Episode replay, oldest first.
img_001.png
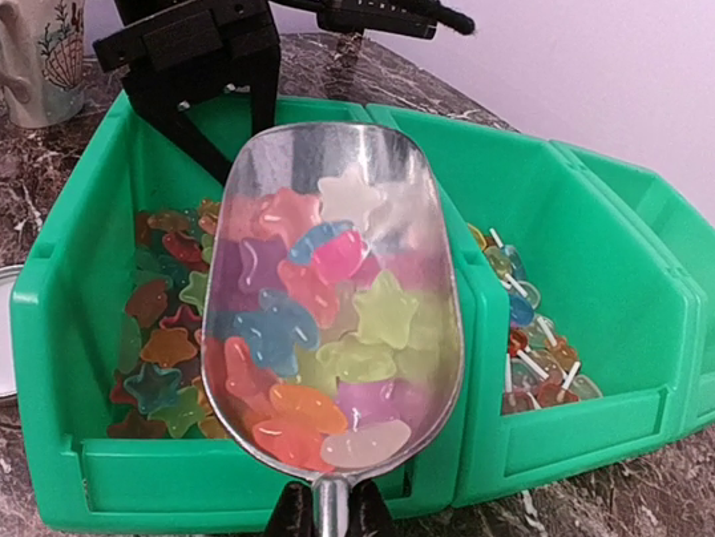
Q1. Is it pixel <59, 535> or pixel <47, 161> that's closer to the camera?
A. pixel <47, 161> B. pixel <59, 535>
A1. B

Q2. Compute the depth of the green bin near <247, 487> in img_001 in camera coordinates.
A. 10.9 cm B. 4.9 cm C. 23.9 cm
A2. A

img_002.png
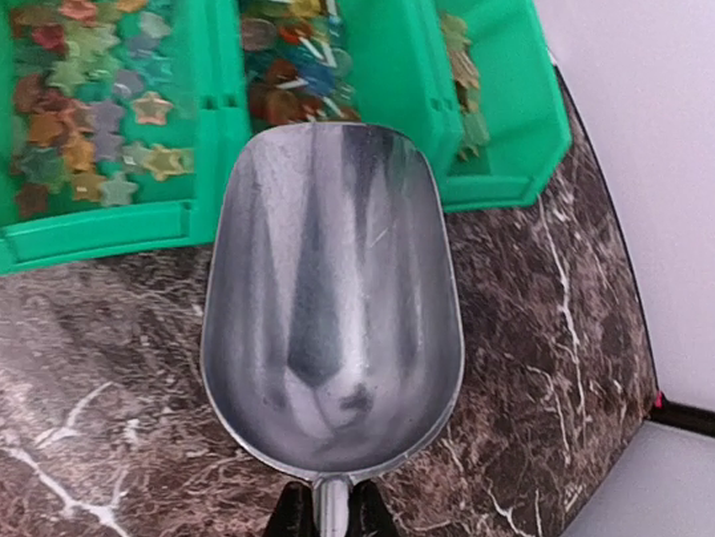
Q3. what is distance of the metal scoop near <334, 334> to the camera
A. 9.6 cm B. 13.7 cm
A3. A

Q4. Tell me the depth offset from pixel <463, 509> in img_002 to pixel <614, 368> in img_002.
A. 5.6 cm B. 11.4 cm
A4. B

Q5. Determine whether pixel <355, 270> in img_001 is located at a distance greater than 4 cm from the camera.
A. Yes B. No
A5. A

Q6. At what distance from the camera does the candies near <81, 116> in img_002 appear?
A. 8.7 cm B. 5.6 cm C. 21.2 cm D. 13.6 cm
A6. C

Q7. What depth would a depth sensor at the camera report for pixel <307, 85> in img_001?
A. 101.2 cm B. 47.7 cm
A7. B

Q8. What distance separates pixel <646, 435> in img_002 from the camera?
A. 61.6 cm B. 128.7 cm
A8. A

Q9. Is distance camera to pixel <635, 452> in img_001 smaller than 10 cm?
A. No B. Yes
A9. A

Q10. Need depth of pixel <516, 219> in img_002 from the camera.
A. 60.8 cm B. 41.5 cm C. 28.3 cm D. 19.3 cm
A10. B

